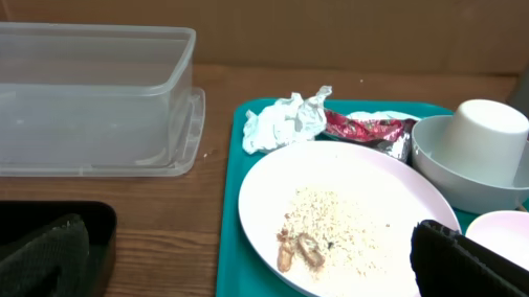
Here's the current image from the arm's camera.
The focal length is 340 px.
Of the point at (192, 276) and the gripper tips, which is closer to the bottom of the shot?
The point at (192, 276) is closer to the bottom edge than the gripper tips.

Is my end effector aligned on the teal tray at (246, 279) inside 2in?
no

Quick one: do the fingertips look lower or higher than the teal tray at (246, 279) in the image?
In the image, the fingertips appear higher than the teal tray at (246, 279).

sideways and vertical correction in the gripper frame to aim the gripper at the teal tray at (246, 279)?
It's 0.004m left and 0.155m down.

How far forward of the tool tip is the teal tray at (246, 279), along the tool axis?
About 0.105m along the axis.

